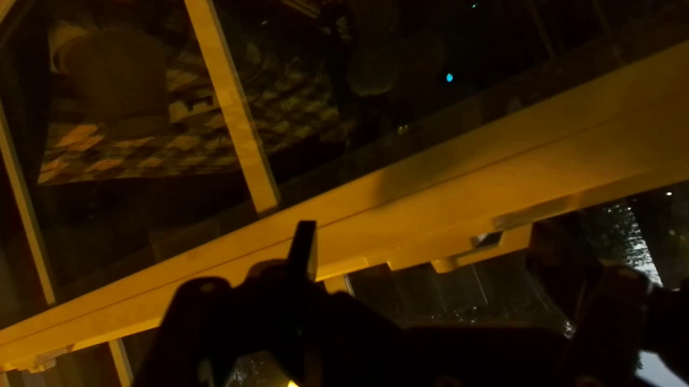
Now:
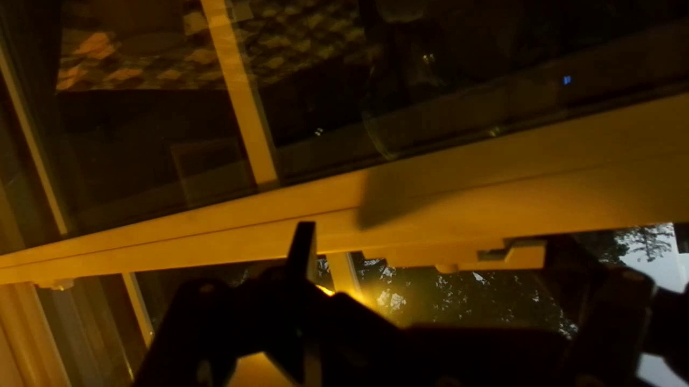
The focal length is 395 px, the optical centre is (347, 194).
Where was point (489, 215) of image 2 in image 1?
[478, 198]
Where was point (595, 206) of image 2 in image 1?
[568, 172]
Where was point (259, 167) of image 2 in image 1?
[260, 197]
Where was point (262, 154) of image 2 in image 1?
[262, 184]
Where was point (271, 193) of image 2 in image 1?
[273, 216]
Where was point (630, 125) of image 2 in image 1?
[582, 99]
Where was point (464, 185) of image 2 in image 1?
[452, 174]
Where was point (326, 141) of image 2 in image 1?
[318, 171]
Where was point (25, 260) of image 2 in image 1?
[4, 341]
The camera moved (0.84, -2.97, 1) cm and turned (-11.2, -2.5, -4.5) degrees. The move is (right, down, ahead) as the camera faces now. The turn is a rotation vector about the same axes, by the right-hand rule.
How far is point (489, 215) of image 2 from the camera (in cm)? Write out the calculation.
In image 1: (478, 198)
Lens distortion: small
Without the rotation = (478, 198) rotated by (11.2, 2.5, 4.5) degrees = (502, 131)
Disparity in y = 131 - 215 = -84 px
Pixels from centre = 131 - 194 = -63 px
Depth = (focal length · move down - pixels from centre · move ahead) / disparity = (395 · (-2.97) - (-63) · 1) / (-84) = (-1173.15 - (-63)) / (-84) = -1110.15 / (-84) = 13.2 cm
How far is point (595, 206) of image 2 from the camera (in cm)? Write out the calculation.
In image 1: (568, 172)
Lens distortion: small
Without the rotation = (568, 172) rotated by (11.2, 2.5, 4.5) degrees = (602, 110)
Disparity in y = 110 - 206 = -96 px
Pixels from centre = 110 - 194 = -84 px
Depth = (focal length · move down - pixels from centre · move ahead) / disparity = (395 · (-2.97) - (-84) · 1) / (-96) = (-1173.15 - (-84)) / (-96) = -1089.15 / (-96) = 11.3 cm
